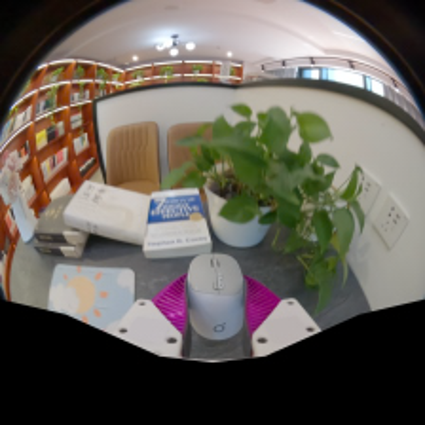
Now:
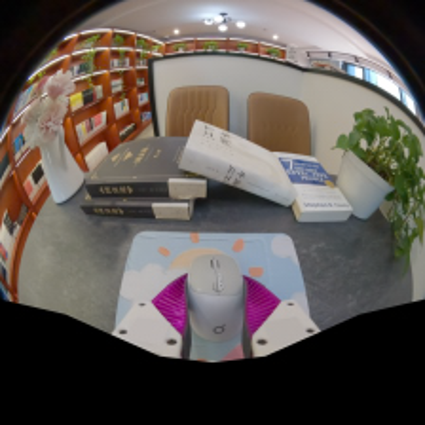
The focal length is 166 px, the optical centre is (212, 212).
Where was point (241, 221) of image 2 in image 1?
[106, 258]
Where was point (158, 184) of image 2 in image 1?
[60, 235]
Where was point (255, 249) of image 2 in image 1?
[106, 279]
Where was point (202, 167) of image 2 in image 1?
[75, 224]
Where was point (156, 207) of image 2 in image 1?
[62, 249]
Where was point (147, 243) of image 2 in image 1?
[59, 271]
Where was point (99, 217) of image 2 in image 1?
[42, 253]
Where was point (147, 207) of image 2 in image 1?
[59, 249]
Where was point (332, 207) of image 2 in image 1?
[180, 243]
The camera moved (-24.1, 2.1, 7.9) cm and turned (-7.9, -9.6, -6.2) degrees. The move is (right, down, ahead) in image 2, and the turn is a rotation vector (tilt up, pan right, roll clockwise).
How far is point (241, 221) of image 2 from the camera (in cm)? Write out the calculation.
In image 1: (106, 258)
Lens distortion: too large to triangulate
Depth ≈ 27.4 cm
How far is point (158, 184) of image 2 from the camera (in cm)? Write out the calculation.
In image 1: (60, 235)
Lens distortion: too large to triangulate
Depth ≈ 24.9 cm
